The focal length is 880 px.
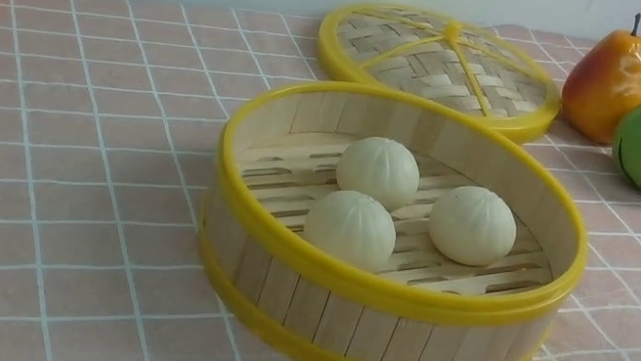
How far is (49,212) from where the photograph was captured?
1.706 feet

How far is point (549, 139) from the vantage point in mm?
768

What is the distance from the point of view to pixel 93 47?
0.712 metres

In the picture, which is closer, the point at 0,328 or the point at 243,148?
the point at 0,328

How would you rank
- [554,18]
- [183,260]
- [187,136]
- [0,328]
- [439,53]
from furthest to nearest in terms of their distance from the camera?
[554,18]
[439,53]
[187,136]
[183,260]
[0,328]

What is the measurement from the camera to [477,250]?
507 millimetres

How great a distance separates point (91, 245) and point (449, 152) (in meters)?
0.246

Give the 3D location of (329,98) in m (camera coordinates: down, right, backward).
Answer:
(-0.055, 0.006, -0.602)

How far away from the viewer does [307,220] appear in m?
0.478

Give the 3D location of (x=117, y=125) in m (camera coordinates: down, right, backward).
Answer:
(-0.039, -0.145, -0.625)

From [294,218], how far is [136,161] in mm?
145

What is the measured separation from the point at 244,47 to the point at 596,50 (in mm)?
297

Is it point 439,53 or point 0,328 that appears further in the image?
point 439,53

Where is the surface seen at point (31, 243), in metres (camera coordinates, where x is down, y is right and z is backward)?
(0.035, -0.164, -0.492)

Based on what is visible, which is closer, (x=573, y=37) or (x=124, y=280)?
(x=124, y=280)

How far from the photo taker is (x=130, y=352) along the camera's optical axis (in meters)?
0.443

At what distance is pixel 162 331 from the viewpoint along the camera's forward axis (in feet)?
1.521

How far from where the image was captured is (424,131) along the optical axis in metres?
0.607

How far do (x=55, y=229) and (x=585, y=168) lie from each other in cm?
46.8

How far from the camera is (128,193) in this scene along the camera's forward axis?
561 mm

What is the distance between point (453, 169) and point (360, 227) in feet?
0.494

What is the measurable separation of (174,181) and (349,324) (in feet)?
0.646

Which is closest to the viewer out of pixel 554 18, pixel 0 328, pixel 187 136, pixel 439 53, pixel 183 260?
pixel 0 328
